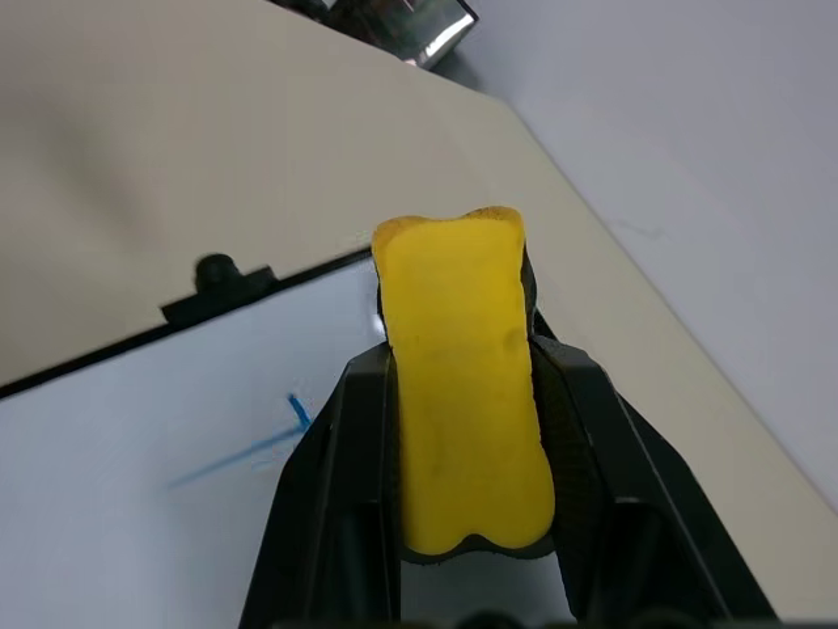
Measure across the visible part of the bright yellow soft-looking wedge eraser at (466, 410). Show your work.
Physical size ≈ 5.4 cm
Edges: (446, 220), (480, 535)
Size in pixels = sqrt((480 - 446)^2 + (535 - 220)^2) = 317 px
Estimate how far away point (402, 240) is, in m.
0.095
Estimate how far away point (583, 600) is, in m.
0.068
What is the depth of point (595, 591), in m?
0.067
